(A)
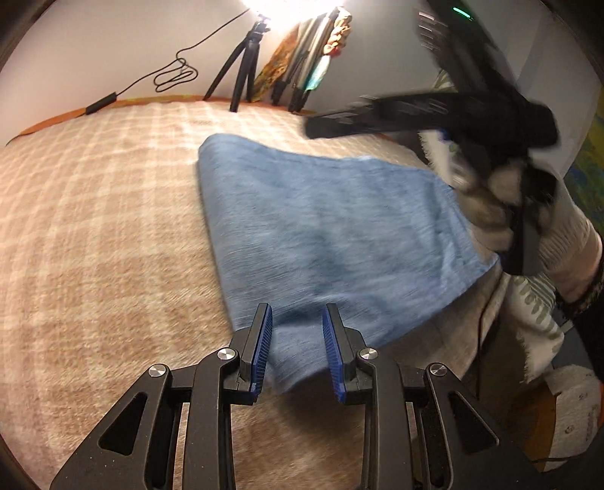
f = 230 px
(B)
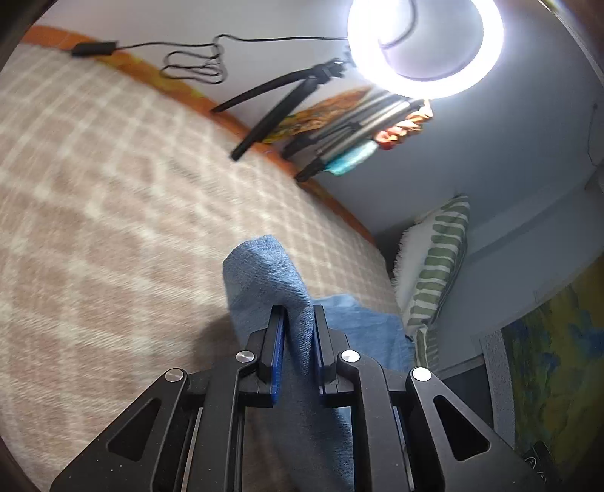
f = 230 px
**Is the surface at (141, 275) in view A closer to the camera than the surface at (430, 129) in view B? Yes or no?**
Yes.

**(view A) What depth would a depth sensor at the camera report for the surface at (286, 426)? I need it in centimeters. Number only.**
10.3

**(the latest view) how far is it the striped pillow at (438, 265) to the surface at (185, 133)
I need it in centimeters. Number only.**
76.4

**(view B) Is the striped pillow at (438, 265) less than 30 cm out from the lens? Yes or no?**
No.

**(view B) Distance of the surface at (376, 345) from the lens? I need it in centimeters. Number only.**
30.4

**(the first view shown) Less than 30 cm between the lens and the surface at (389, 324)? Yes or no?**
Yes.

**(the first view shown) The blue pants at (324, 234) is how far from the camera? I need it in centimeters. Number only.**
18.2

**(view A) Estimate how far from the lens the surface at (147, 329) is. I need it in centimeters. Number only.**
10.7

